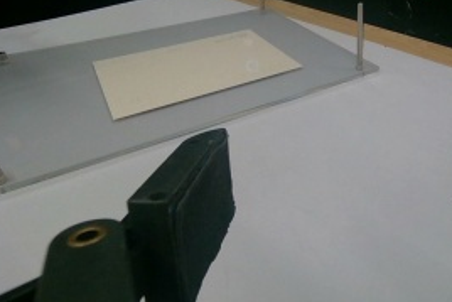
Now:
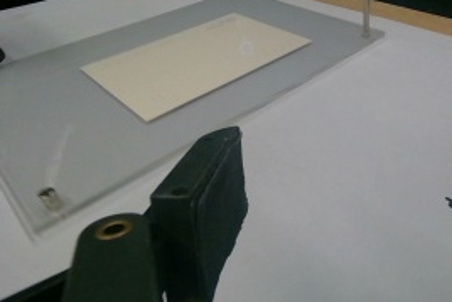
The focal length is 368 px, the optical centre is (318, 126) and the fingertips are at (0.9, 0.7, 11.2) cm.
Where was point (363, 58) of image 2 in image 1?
[361, 84]
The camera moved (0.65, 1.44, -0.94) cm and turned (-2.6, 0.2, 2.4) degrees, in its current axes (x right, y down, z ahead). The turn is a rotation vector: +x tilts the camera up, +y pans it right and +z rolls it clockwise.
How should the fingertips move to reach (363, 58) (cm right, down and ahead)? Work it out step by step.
Same point in image 1: (361, 84)
Lens distortion: small
Without the rotation = (361, 84) rotated by (2.6, -0.2, -2.4) degrees = (358, 65)
Shift in y = 65 − 58 = 7 px, too small to triangulate
Estimated depth ≈ 35.5 cm
Right of the camera = (x − centre x) × depth ÷ focal length = (363 − 318) × 35.5 ÷ 368 = 4.3 cm
Down from the camera = (y − centre y) × depth ÷ focal length = (58 − 126) × 35.5 ÷ 368 = -6.6 cm
From the fingertips = (right, down, depth) − fingertips = (4.3, -6.6, 35.5) − (0.9, 0.7, 11.2) = (3.4, -7.3, 24.3) cm
Would the fingertips close on that exact spot? no
